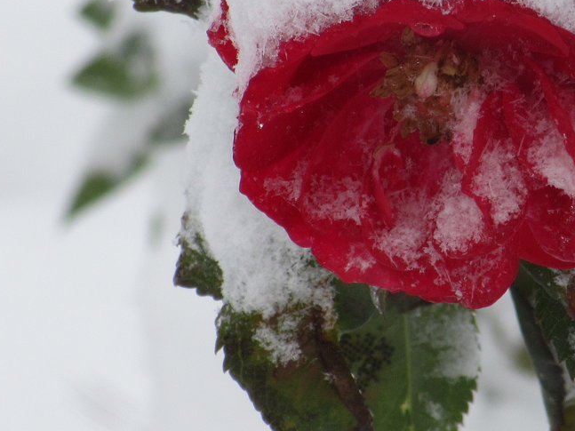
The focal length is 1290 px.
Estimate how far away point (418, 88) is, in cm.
19.1
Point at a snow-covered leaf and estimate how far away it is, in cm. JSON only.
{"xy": [415, 386], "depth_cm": 26.6}
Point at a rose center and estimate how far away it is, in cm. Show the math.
Position in the image: (427, 84)
Opposite edges: (426, 143), (427, 39)
Span in the image = sqrt((427 - 426)**2 + (143 - 39)**2) = 104 px
Real span ~ 1.6 cm
Depth = focal length * real span / span in the image = 1290 * 1.6 / 104 = 19.8 cm
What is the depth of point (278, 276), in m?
0.223
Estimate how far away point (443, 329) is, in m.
0.269
